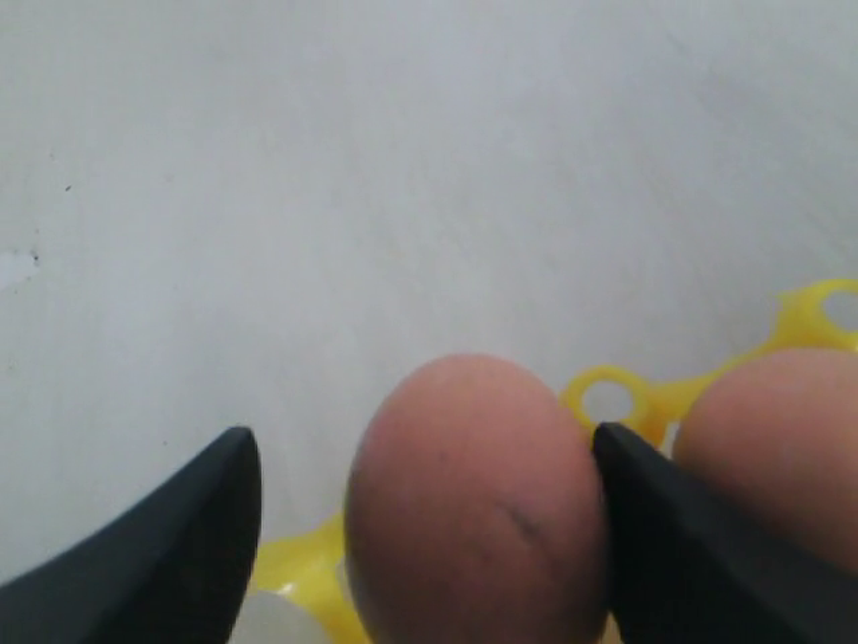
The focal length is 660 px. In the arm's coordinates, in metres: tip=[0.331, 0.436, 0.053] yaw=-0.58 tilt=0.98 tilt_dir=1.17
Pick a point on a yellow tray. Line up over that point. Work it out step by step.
Yellow tray: at (610, 397)
Going straight down, the gripper lands at: (424, 470)
Error right in the image ≈ 0.038 m
Error up in the image ≈ 0.035 m
Image right, in the arm's axes = (cos(yaw), sin(yaw)) = (cos(-0.58), sin(-0.58)) = (0.836, -0.548)
Image up, in the arm's axes = (-sin(yaw), cos(yaw)) = (0.548, 0.836)
Move = error right * image right + error up * image up = 0.038 * (0.836, -0.548) + 0.035 * (0.548, 0.836) = (0.051, 0.008) m
Goal = tip + move = (0.331, 0.436) + (0.051, 0.008) = (0.382, 0.444) m
Length of the move = sqrt(0.051^2 + 0.008^2) = 0.052 m
Lined up to begin with (within 0.02 m)? 0.052 >= 0.02, so no
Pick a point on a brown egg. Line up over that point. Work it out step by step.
Brown egg: at (476, 503)
Going straight down, the gripper lands at: (424, 470)
Error right in the image ≈ 0.014 m
Error up in the image ≈ -0.014 m
Image right, in the arm's axes = (cos(yaw), sin(yaw)) = (cos(-0.58), sin(-0.58)) = (0.836, -0.548)
Image up, in the arm's axes = (-sin(yaw), cos(yaw)) = (0.548, 0.836)
Move = error right * image right + error up * image up = 0.014 * (0.836, -0.548) + (-0.014) * (0.548, 0.836) = (0.004, -0.019) m
Goal = tip + move = (0.331, 0.436) + (0.004, -0.019) = (0.335, 0.417) m
Length of the move = sqrt(0.004^2 + (-0.019)^2) = 0.019 m
Lined up to begin with (within 0.02 m)? 0.019 < 0.02, so yes
